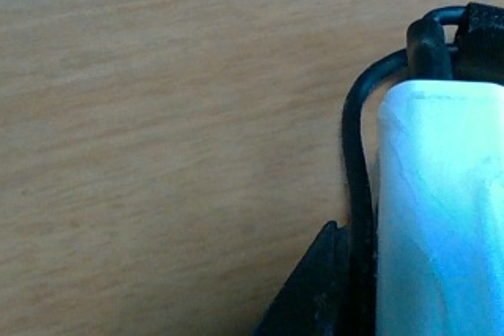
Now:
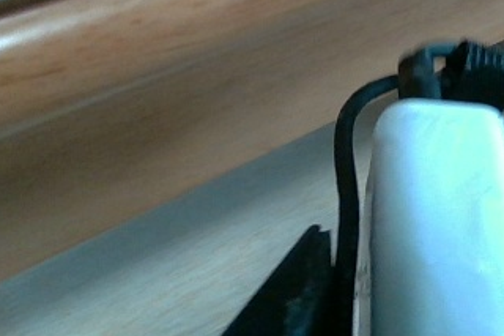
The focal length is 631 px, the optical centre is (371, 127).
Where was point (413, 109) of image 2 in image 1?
moved
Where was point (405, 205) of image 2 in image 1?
moved
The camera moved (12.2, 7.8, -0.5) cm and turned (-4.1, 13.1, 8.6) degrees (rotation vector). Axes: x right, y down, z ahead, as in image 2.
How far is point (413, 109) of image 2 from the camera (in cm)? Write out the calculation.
In image 1: it moved, so can't triangulate
Depth: about 10.3 cm
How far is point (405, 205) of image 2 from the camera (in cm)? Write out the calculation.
In image 1: it moved, so can't triangulate
Depth: about 9.0 cm
